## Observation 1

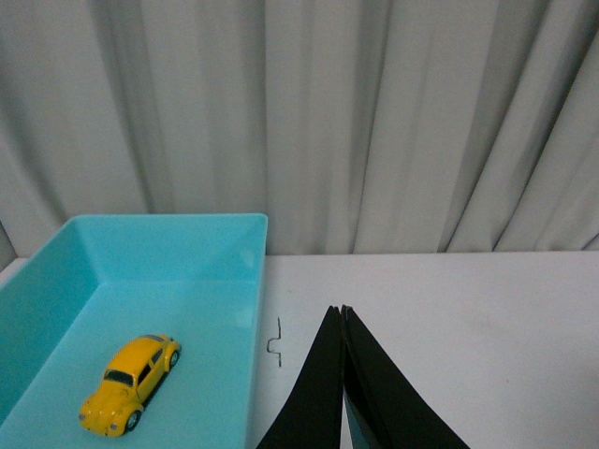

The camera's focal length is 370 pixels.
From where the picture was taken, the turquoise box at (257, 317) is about 32 cm away.
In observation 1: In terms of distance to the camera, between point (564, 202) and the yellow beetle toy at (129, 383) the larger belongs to point (564, 202).
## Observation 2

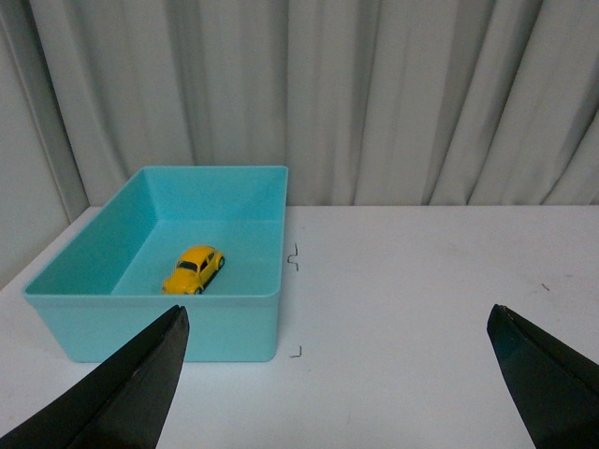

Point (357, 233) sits 63 cm from the camera.
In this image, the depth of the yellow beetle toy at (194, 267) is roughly 46 cm.
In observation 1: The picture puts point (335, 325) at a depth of 9 cm.
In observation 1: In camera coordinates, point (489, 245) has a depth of 57 cm.
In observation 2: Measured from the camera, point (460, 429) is 34 cm away.
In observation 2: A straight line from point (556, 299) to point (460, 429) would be 26 cm long.
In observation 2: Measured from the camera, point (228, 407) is 35 cm away.
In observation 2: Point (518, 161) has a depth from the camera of 63 cm.
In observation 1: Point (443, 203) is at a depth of 51 cm.
